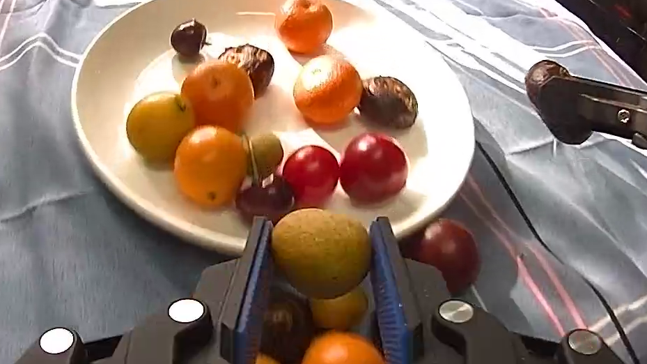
Q: If the picture were rotated 270 degrees clockwise, would the dark fruit at (387,103) appear above or below the orange fruit at (209,162)?
A: above
Q: If the orange fruit at (209,162) had been mistakenly moved to exactly where the dark fruit at (387,103) is, which way would it need to go back in the image, right or left?
A: left
Q: From which side should air be blown at the white plate at (128,62) to move it away from the photo's middle, left or right?
A: right
